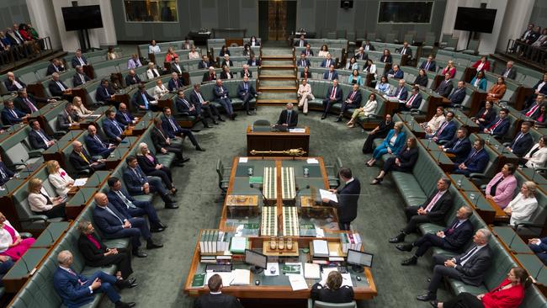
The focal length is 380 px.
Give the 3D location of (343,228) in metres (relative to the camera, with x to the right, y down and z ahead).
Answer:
(1.04, 1.11, 5.60)

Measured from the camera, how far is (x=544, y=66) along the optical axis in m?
13.1

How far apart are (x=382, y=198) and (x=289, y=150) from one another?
7.17 ft

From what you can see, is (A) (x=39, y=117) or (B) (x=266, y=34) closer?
(A) (x=39, y=117)

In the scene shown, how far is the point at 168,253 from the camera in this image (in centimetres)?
579

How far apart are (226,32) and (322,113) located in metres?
10.1

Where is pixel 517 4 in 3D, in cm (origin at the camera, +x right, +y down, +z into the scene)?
(1005, -616, 1555)

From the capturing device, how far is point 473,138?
761 centimetres

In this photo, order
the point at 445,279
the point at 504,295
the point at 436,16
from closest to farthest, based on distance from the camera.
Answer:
the point at 504,295 → the point at 445,279 → the point at 436,16

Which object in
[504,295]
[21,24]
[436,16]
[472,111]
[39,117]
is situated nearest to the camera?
[504,295]

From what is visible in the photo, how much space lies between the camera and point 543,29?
562 inches

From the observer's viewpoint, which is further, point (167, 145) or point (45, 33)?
point (45, 33)

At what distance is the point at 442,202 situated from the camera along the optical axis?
5688mm

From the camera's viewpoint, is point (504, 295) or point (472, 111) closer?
point (504, 295)

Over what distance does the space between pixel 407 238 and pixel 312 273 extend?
96.7 inches

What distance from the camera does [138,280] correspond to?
17.2ft

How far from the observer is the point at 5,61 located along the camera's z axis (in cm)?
1317

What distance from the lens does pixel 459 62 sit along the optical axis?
562 inches

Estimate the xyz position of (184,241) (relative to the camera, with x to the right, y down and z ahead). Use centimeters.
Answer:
(-144, 141, 611)

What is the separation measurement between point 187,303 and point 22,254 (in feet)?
7.25

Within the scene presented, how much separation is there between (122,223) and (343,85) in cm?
815

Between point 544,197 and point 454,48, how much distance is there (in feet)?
46.2

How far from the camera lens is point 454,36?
727 inches
